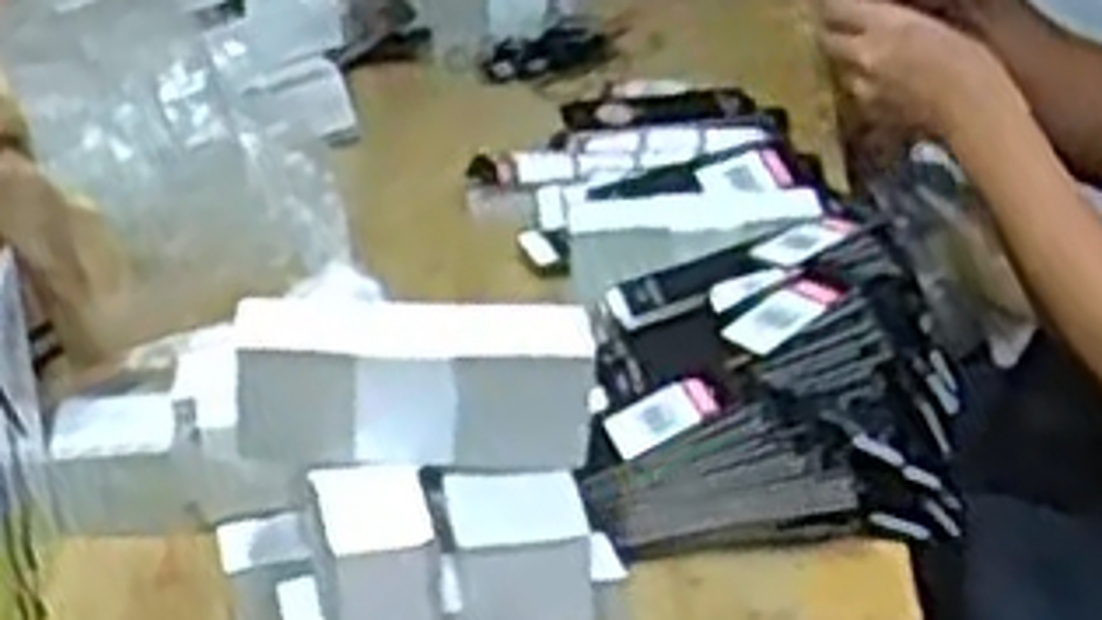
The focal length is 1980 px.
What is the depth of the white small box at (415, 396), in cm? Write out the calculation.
Opposite edges: (237, 384), (595, 389)
Real size ≈ 12.5 cm
Size in pixels = √((595 - 237)² + (389 - 384)²) = 358 px
Distance = focal length × real size / size in pixels = 1980 × 12.5 / 358 = 69.1 cm
